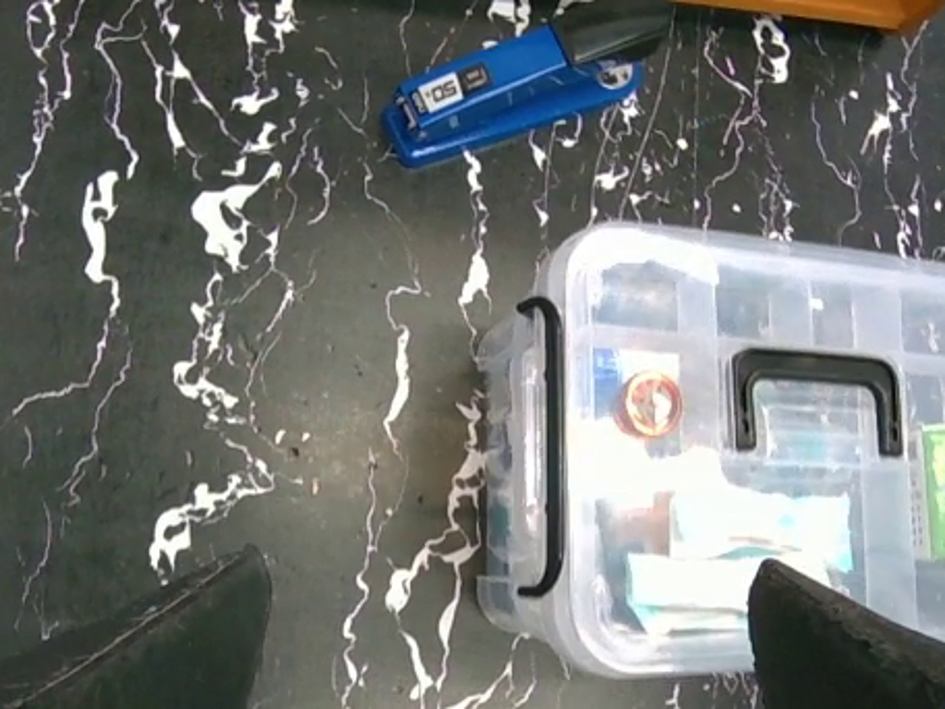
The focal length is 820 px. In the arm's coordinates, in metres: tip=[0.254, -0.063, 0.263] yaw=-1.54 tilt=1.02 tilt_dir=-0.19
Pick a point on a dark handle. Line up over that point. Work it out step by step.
Dark handle: pixel (554, 372)
Spot straight below the gripper: (335, 565)
Error right in the image ≈ 0.060 m
Error up in the image ≈ 0.070 m
Image right, in the arm's axes = (cos(yaw), sin(yaw)) = (cos(-1.54), sin(-1.54)) = (0.031, -1.000)
Image up, in the arm's axes = (-sin(yaw), cos(yaw)) = (1.000, 0.031)
Move = error right * image right + error up * image up = 0.060 * (0.031, -1.000) + 0.070 * (1.000, 0.031) = (0.072, -0.058) m
Target = tip + move = (0.254, -0.063) + (0.072, -0.058) = (0.326, -0.121) m
Length of the move = sqrt(0.072^2 + (-0.058)^2) = 0.092 m
Lined up to begin with (within 0.02 m)? 0.092 >= 0.02, so no
